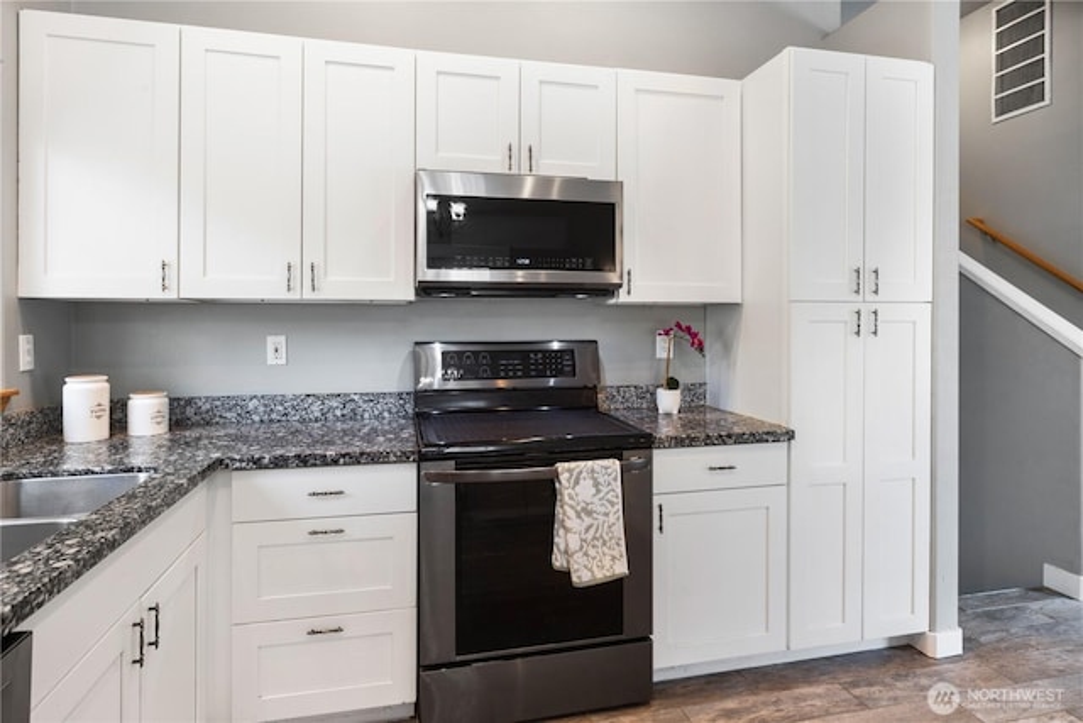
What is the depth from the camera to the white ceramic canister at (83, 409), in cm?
196.3
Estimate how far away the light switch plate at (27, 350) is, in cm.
194.8
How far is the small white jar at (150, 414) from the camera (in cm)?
206.6
